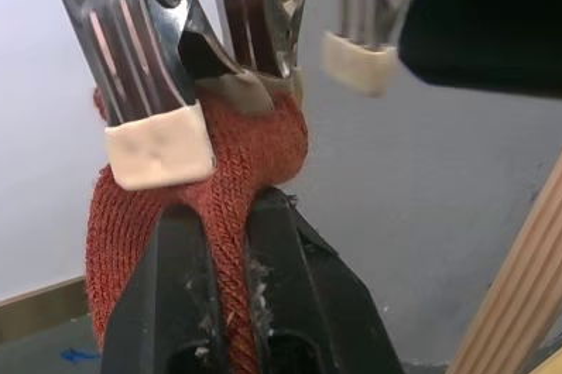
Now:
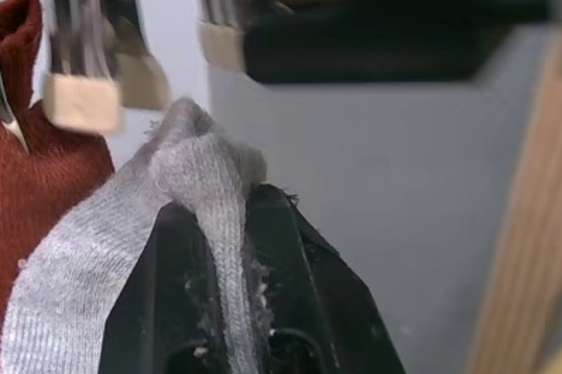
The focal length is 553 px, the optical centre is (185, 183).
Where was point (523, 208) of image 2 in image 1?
[548, 209]
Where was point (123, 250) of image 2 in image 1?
hidden
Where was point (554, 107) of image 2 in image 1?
out of view
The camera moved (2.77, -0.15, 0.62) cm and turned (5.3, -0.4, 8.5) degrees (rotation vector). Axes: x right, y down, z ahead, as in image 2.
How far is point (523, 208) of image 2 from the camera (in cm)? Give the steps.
Match in image 1: (548, 209)
Lens distortion: too large to triangulate
Estimated depth ≈ 35.2 cm
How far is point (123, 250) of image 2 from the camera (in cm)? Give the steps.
Match in image 1: hidden, so can't triangulate
Estimated depth ≈ 10.3 cm
